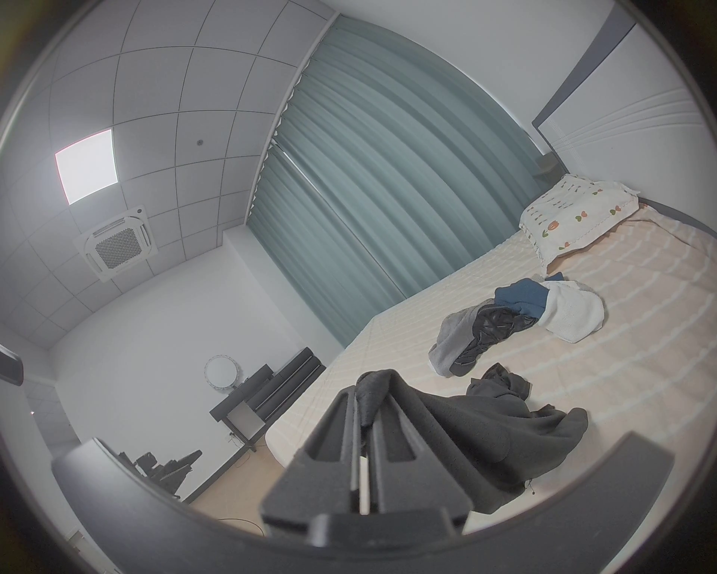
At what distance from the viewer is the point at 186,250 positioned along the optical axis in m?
2.418

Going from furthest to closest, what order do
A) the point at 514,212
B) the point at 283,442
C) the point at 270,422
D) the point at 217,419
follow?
the point at 270,422 → the point at 217,419 → the point at 514,212 → the point at 283,442

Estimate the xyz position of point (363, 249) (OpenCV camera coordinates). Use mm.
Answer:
(66, -400, 2027)

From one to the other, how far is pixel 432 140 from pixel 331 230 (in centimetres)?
137.0

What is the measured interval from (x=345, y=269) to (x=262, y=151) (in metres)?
1.933

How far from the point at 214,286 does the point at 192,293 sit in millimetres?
383

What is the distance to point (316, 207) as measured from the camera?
2.107 meters

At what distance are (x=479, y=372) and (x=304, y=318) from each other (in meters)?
2.863

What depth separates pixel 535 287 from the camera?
0.366 metres

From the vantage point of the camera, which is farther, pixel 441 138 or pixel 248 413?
pixel 248 413

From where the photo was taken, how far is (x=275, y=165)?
2.140 m

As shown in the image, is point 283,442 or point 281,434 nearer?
point 283,442

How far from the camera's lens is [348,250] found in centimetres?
214.7

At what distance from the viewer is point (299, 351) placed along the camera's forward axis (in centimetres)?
298.6

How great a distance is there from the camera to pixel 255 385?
2235 millimetres

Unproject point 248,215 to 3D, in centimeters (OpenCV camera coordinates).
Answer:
(-190.1, -124.2, 297.9)

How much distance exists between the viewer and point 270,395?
227.1 cm

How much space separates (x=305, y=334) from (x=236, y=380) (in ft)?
4.154

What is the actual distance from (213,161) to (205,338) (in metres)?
2.376

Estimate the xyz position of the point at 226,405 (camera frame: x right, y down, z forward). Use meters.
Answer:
(-1.636, 1.471, 1.899)

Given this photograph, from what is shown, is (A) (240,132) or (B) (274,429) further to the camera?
(A) (240,132)

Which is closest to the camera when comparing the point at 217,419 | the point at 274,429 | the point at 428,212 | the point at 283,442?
the point at 283,442

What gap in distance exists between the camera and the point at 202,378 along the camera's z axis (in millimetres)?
2098
